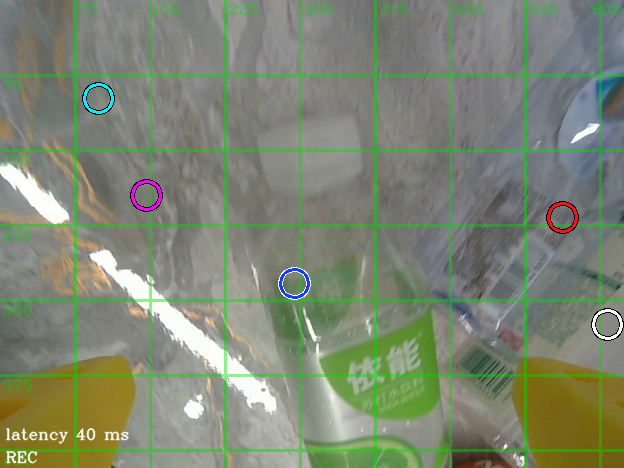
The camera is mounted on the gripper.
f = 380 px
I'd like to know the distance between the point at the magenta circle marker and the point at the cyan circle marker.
3.6 centimeters

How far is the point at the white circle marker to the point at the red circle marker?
5.7 centimeters

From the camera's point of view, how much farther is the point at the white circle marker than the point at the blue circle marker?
2.9 centimeters

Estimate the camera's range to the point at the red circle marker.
13.6 centimeters

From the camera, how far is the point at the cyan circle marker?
12.9 centimeters

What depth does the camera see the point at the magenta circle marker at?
14.2 centimeters

